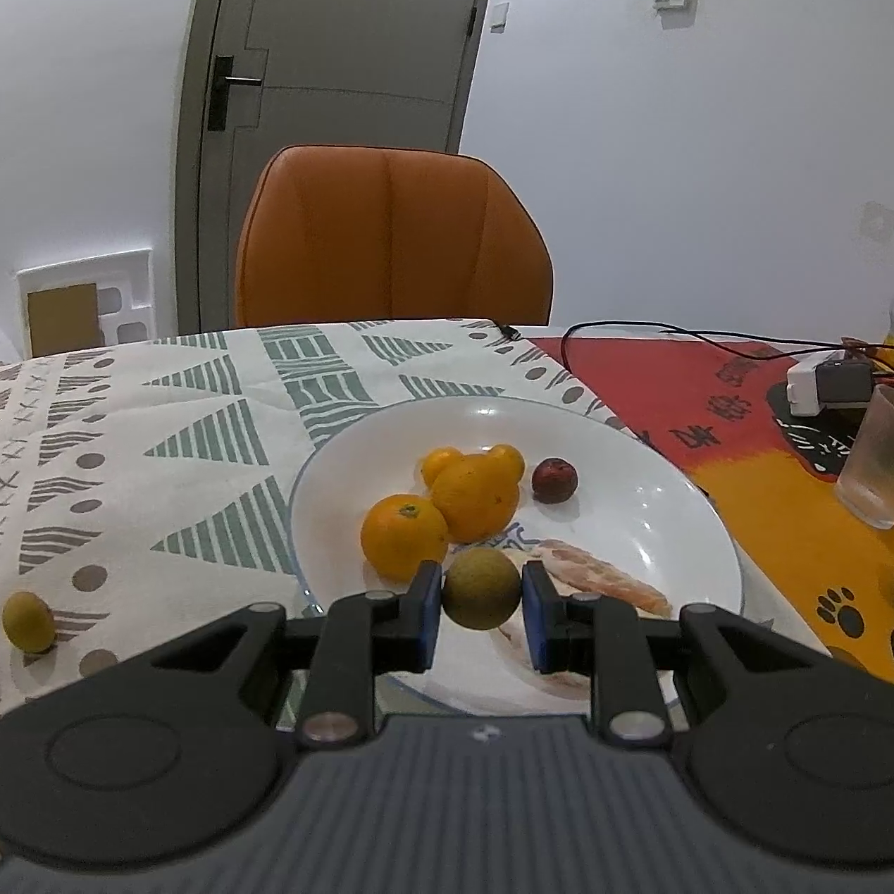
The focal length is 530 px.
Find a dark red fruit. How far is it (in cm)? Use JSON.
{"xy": [554, 478], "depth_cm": 28.4}
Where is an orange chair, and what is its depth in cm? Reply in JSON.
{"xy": [392, 239], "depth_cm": 71.1}
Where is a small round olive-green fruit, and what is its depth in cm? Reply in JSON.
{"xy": [482, 587], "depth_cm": 13.2}
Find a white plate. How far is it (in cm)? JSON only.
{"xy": [674, 500], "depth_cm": 27.0}
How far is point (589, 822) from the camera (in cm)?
4.3
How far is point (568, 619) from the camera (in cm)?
10.5
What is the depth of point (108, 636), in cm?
16.8
